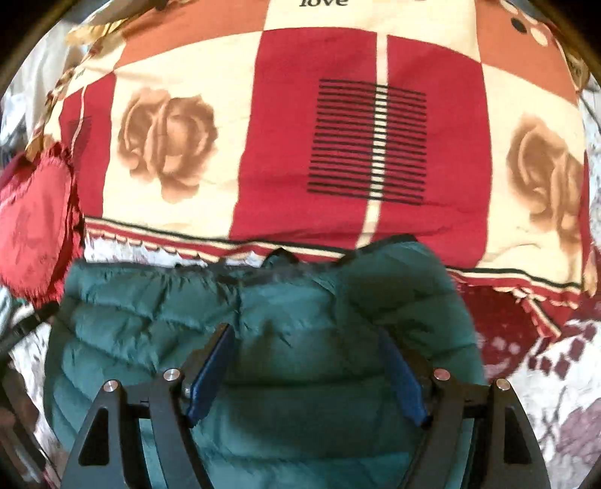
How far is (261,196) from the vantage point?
0.755 ft

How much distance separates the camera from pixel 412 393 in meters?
0.071

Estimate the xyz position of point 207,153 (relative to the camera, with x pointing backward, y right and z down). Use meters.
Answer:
(-0.228, -0.110, -0.130)

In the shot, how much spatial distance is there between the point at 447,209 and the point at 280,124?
19.6 cm

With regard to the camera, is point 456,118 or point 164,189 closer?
point 456,118

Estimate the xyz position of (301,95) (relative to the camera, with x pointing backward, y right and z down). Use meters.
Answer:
(-0.195, -0.001, -0.179)

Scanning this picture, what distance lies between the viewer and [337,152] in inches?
8.21

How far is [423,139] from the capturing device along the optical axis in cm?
18.9

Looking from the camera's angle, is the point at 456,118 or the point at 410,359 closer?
the point at 410,359

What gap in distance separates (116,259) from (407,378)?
0.438m

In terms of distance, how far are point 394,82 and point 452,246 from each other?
187mm

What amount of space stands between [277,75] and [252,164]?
0.356ft

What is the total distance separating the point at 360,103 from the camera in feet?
0.626

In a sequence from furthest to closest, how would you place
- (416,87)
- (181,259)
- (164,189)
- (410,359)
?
(181,259) > (164,189) > (416,87) > (410,359)

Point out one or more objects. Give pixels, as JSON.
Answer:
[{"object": "jacket", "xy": [150, 312]}, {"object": "pillow", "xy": [34, 226]}]

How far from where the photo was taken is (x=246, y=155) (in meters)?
0.222

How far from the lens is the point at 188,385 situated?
0.226 ft

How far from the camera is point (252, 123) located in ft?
0.694
